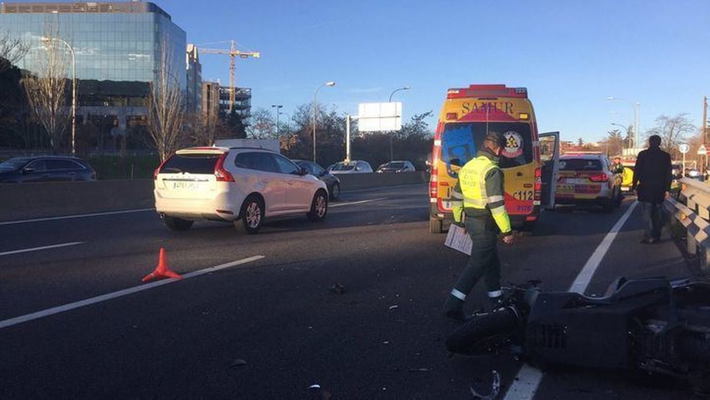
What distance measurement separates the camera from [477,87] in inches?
473

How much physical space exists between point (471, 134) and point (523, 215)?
1719 mm

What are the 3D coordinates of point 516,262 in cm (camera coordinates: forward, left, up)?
(941, -233, -91)

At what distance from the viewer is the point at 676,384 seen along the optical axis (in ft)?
14.6

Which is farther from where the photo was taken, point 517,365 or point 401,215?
point 401,215

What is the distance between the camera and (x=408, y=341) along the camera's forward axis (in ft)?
18.2

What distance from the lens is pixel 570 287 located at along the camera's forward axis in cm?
761

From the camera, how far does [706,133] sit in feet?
232

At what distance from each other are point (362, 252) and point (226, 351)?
524 centimetres

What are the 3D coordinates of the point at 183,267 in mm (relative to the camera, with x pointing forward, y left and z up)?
(8883, 2336, -921)

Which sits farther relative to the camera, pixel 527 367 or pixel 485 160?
pixel 485 160

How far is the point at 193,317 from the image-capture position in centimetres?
632

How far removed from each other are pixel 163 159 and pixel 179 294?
36.4 meters

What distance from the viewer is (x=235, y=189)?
11.9 m

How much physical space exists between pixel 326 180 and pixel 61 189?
880cm

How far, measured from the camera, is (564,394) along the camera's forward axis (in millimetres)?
4410

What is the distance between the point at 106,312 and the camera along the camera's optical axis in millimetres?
6445

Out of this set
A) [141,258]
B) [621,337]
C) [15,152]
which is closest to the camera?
[621,337]

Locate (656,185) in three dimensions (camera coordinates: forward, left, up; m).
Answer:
(11.09, -5.12, 0.24)

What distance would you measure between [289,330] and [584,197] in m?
14.2

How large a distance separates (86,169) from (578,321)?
20.8 meters

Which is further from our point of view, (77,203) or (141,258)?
(77,203)

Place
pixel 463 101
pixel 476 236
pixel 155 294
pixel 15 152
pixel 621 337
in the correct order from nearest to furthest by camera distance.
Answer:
pixel 621 337 < pixel 476 236 < pixel 155 294 < pixel 463 101 < pixel 15 152
